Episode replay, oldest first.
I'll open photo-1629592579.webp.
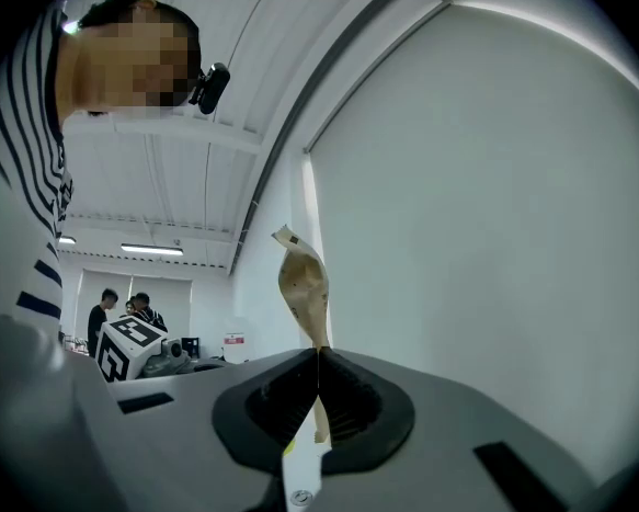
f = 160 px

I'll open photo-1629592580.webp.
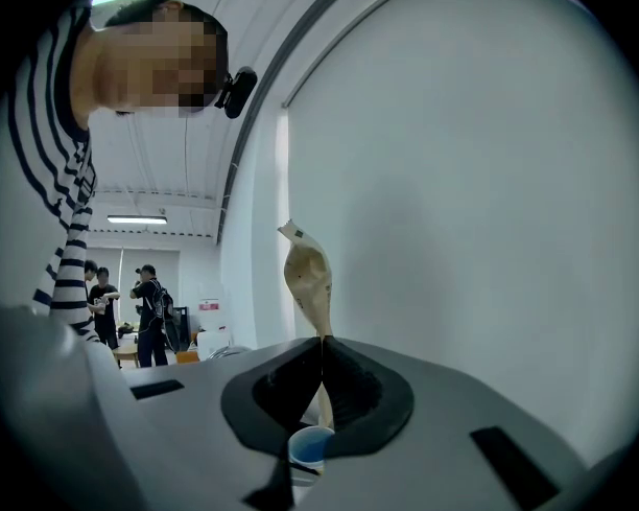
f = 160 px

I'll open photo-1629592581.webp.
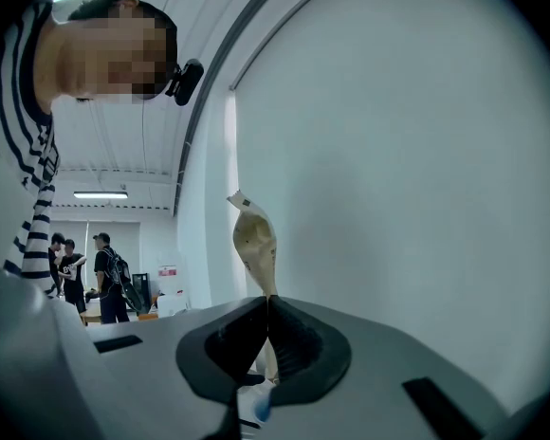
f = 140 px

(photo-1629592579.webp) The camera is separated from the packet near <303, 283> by 0.1 metres.
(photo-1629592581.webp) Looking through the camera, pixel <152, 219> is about 3.2 metres away.
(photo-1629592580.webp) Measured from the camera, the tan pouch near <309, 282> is 0.1 metres away.
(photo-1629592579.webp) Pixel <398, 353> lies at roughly 0.5 metres from the camera.
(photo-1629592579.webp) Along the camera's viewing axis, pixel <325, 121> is 1.1 metres out.
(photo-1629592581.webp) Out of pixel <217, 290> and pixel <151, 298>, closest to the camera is pixel <217, 290>.
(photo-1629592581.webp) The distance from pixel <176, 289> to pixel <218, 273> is 1.1 metres.
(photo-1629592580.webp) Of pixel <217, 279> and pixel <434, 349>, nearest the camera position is pixel <434, 349>.
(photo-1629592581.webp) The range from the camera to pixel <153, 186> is 2.4 metres.
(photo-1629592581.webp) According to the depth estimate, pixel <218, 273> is 0.6 metres from the camera.
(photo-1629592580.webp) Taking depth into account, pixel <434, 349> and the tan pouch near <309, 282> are 0.3 metres apart.
